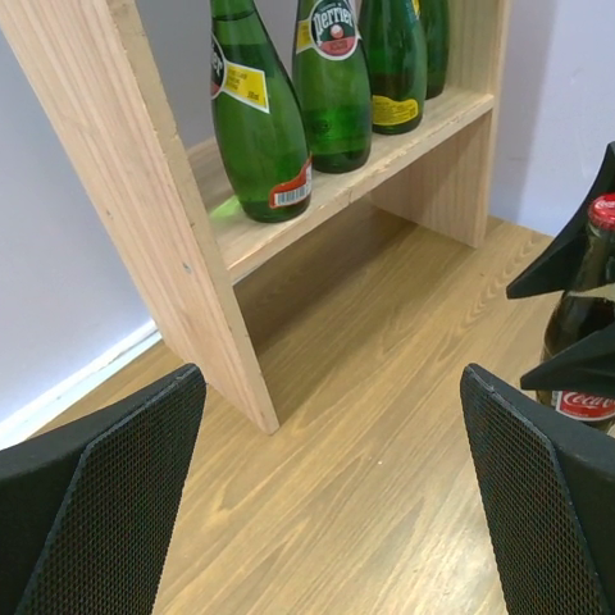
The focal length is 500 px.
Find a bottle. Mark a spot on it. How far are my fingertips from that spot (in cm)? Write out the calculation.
Where the fingertips would meet: pixel (329, 377), depth ≈ 14.9 cm
Bottle: pixel (258, 114), depth ≈ 34.5 cm
Forward = object depth - fingertip depth = 34.5 - 14.9 = 19.6 cm
Right of the fingertips ≈ -5.8 cm
Down from the fingertips ≈ -15.6 cm
Straight-line distance = sqrt(forward^2 + right^2 + down^2) = sqrt(19.6^2 + (-5.8)^2 + (-15.6)^2) = 25.7 cm
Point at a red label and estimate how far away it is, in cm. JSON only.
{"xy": [582, 406], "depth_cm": 33.8}
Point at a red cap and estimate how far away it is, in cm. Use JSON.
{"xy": [613, 212], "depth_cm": 27.1}
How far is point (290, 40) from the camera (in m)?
0.611
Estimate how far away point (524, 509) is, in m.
0.098
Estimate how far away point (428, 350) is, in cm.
58.0
